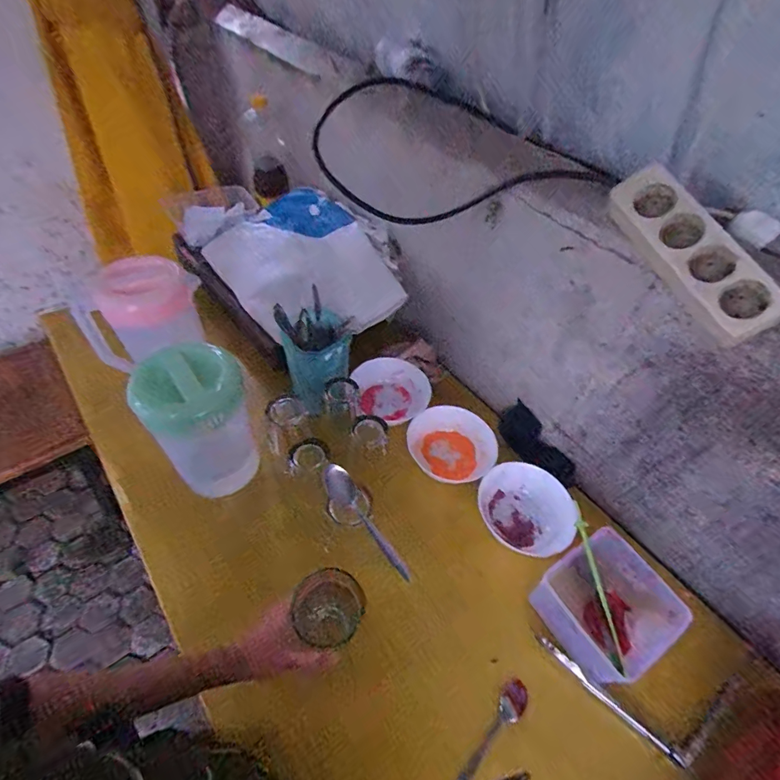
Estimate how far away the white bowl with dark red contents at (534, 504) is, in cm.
65.7
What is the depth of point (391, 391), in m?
0.74
